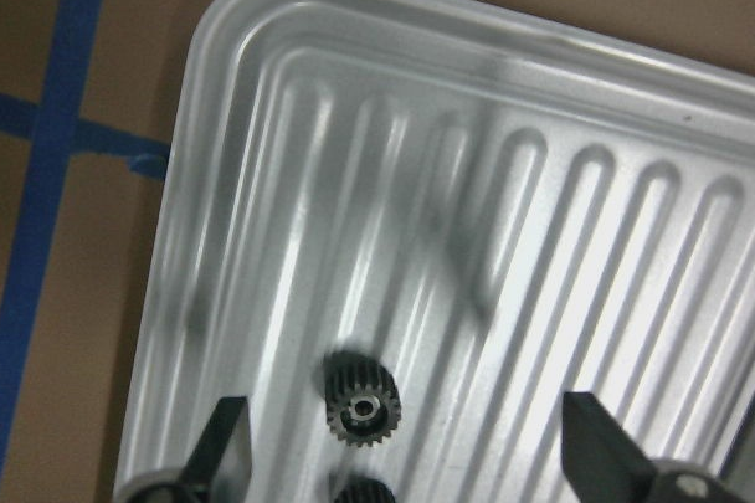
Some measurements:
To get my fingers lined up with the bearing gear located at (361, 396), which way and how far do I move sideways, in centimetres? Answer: Roughly 1.1 cm to the left for the bearing gear located at (361, 396).
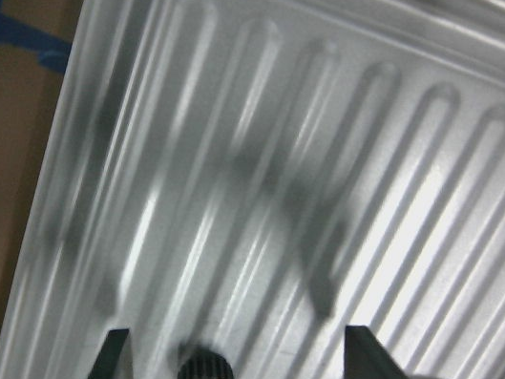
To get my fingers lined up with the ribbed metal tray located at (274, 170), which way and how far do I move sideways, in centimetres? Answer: Roughly 1.2 cm to the right for the ribbed metal tray located at (274, 170).
